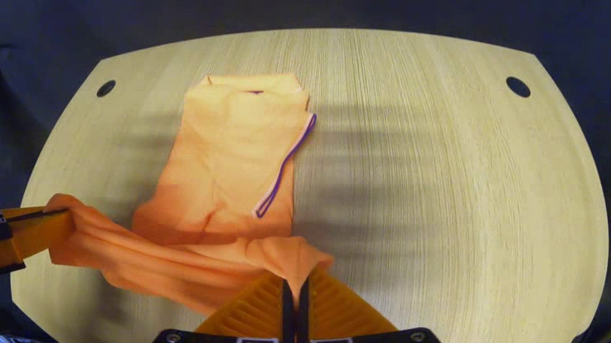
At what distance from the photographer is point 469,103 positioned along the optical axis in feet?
1.13

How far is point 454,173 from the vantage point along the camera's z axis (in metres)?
0.30

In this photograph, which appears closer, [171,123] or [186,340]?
[186,340]

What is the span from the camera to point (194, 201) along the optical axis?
28.6cm

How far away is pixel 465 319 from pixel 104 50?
3.047ft

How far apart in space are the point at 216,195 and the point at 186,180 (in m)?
0.05

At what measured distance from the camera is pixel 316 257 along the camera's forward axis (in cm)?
14.4

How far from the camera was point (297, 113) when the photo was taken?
0.34 meters

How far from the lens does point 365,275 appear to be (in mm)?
254

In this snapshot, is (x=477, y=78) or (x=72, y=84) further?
(x=72, y=84)

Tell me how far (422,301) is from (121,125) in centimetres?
54.6

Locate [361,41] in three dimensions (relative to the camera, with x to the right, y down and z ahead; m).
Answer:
(0.108, -0.275, 0.436)

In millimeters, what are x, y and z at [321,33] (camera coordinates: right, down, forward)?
(34, -303, 454)

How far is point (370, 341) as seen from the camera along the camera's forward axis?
0.229 ft

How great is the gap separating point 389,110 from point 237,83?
0.24 metres

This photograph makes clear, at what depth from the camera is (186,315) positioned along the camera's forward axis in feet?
0.78

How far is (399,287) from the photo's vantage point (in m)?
0.24

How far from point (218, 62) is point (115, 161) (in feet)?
0.92

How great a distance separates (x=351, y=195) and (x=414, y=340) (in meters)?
0.24

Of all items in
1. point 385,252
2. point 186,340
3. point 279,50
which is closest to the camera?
point 186,340

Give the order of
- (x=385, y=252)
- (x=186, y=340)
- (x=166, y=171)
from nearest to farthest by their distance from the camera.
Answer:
(x=186, y=340), (x=385, y=252), (x=166, y=171)

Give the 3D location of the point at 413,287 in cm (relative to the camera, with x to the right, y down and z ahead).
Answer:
(11.4, 13.8, 24.0)

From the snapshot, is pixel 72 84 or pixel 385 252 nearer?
pixel 385 252
